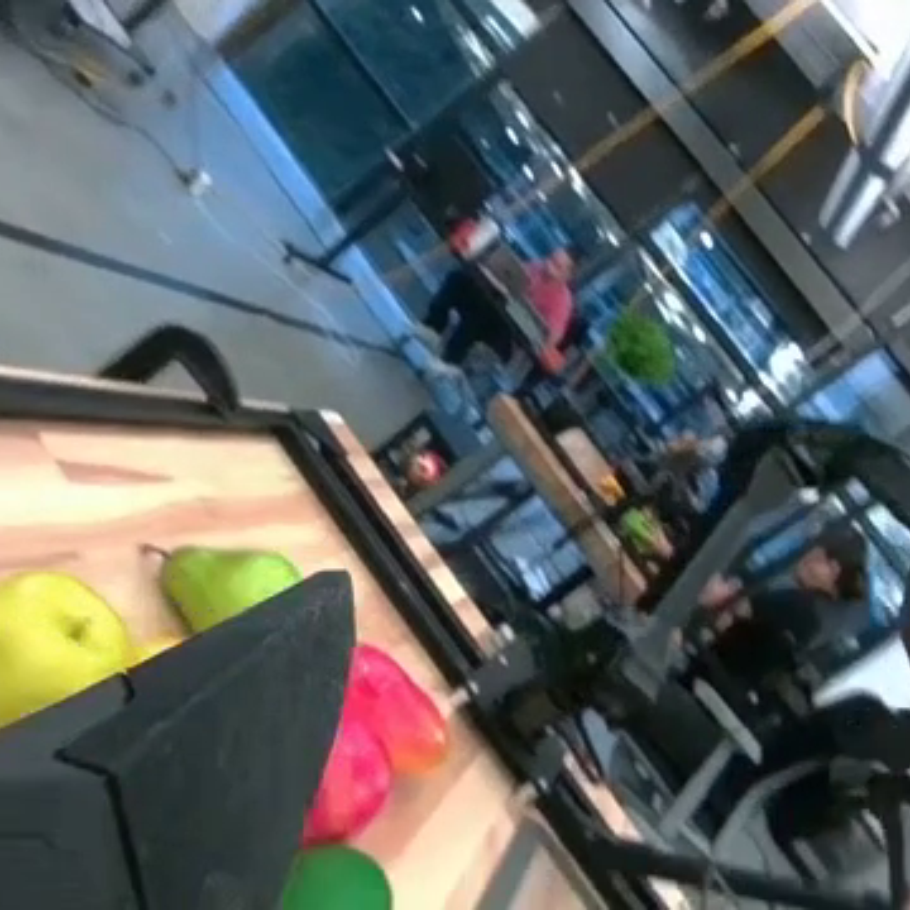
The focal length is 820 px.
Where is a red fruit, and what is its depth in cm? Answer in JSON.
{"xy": [398, 709], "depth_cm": 55.9}
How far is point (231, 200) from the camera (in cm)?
402.2
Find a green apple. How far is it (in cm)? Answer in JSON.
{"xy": [31, 643], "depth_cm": 33.7}
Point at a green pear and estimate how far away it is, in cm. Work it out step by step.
Position in the image: (218, 582)
Endpoints: (169, 600), (269, 551)
Apparent span = sqrt((269 - 169)^2 + (600 - 551)^2) = 111 px
Actual span ≈ 6.6 cm
Distance = focal length * actual span / apparent span = 820 * 6.6 / 111 = 48.8 cm
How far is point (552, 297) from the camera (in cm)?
412.3
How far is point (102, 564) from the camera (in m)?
0.482
